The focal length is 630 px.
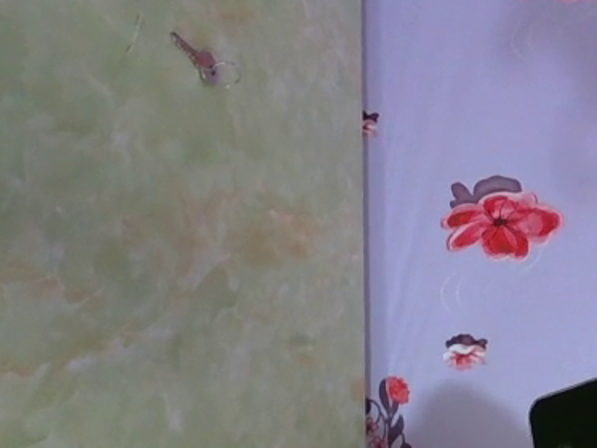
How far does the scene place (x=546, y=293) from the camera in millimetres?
607

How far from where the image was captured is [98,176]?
0.937 feet

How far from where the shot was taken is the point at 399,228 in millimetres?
675

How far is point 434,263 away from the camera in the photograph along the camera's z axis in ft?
2.148

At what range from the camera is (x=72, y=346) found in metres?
0.262

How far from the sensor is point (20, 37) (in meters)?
0.253

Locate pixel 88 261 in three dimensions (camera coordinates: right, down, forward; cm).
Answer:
(-8.7, 1.6, 27.6)

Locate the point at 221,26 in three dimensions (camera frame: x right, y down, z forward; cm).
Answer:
(-4.5, -11.8, 39.6)

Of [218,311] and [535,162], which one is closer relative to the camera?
[218,311]

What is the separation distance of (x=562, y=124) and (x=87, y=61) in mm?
494

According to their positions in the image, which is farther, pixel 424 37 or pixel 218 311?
pixel 424 37

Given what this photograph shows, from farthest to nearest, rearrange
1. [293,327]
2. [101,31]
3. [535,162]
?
[535,162] → [293,327] → [101,31]

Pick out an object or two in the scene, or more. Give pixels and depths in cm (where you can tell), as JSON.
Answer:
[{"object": "thin wire ring", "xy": [216, 72]}, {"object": "small loose key", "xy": [191, 50], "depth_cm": 36.3}]

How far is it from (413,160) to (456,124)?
6.0 cm

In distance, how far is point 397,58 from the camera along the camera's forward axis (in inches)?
27.66

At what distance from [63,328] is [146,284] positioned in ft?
0.187

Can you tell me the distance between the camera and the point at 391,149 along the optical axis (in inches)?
27.20

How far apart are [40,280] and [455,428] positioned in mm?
491
